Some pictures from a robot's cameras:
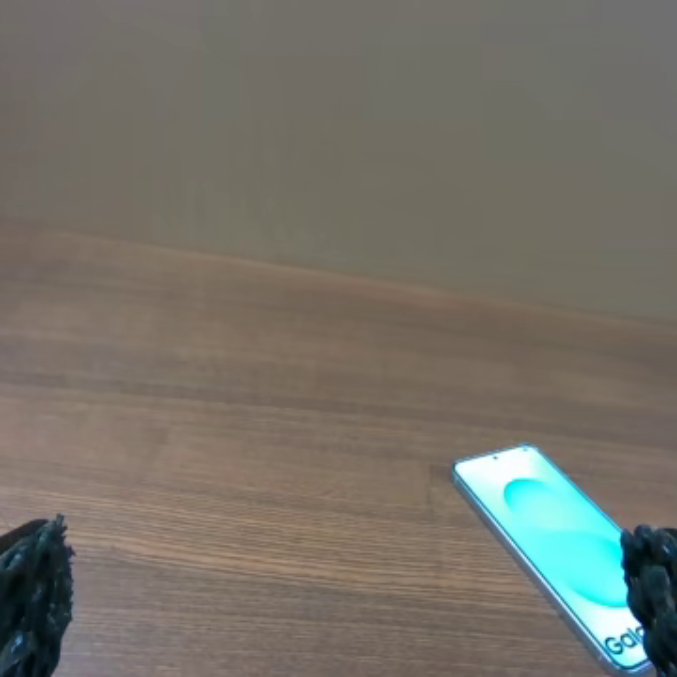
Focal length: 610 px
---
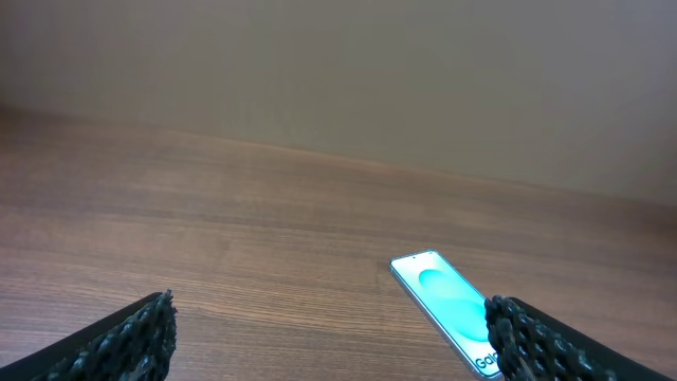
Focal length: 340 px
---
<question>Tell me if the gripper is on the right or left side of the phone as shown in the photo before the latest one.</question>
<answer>left</answer>
